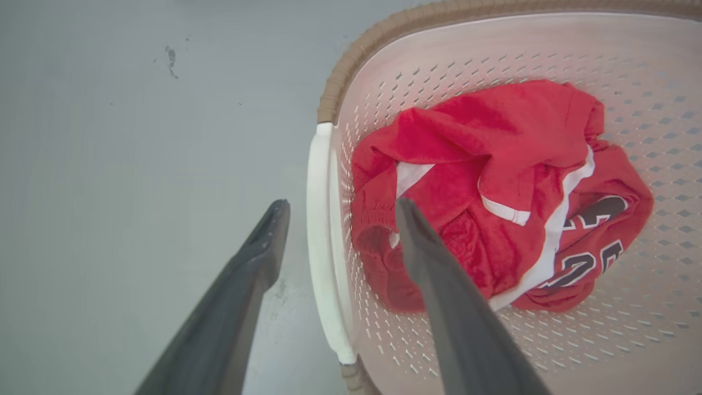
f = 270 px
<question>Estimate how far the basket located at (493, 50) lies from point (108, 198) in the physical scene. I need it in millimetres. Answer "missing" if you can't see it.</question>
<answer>423 mm</answer>
